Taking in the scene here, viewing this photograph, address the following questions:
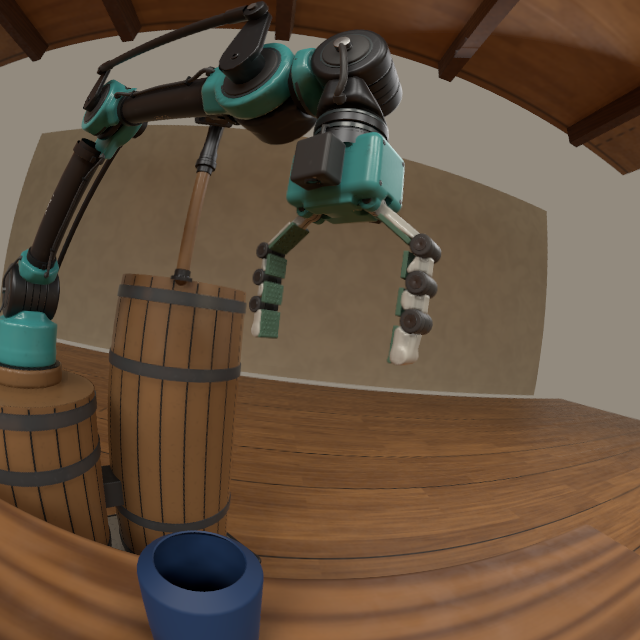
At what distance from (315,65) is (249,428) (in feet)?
8.84

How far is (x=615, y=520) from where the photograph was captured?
1.11 meters

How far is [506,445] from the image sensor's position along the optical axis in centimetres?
269.8

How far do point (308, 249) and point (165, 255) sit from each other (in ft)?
8.02

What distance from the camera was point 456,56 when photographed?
241.3 centimetres

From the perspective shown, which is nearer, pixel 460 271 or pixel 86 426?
pixel 86 426

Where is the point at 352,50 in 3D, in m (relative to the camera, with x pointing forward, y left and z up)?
(0.205, -0.027, 0.226)

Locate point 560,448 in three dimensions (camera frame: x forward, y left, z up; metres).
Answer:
(2.539, -2.509, -1.340)

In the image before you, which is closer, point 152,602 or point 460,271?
point 152,602

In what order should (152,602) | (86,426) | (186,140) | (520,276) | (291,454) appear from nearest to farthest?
(152,602) < (86,426) < (291,454) < (186,140) < (520,276)

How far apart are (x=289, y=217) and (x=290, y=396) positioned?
298.0cm

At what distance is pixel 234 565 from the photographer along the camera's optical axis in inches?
7.18

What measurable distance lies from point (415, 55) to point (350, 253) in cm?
332.9

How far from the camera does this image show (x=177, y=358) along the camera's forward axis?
0.68 m

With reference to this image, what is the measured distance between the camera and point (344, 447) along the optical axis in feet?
8.07

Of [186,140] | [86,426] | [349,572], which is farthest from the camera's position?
[186,140]

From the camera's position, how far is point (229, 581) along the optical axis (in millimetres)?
184

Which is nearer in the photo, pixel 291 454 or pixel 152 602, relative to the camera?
pixel 152 602

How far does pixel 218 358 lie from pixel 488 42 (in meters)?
4.03

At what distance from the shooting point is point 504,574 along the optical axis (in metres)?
0.23

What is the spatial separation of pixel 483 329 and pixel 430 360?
1319mm

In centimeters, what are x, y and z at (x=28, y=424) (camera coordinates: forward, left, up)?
(39.6, 52.8, -18.9)

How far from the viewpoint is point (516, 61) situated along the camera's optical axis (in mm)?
2370
